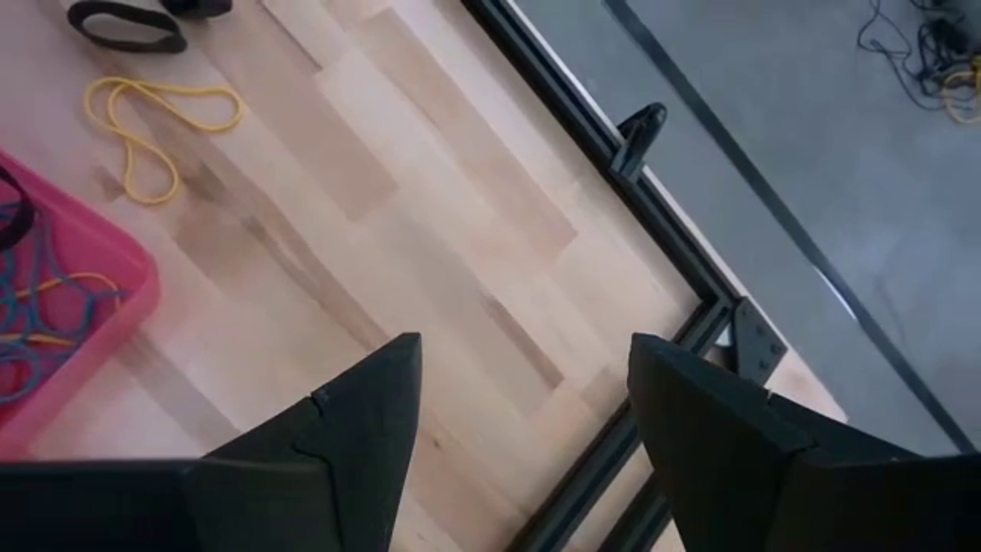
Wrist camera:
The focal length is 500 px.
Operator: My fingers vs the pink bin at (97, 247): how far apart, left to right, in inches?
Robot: I need to move sideways to line up with the pink bin at (97, 247), and the move is 9.1 inches left.
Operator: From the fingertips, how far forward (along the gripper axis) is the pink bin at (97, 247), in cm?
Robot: Looking down the gripper's axis, the fingertips are behind the pink bin at (97, 247) by 17.1 centimetres.
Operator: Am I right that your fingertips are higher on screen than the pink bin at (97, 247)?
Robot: No.
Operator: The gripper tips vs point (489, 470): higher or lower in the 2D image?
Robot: In the 2D image, the gripper tips appear higher than point (489, 470).
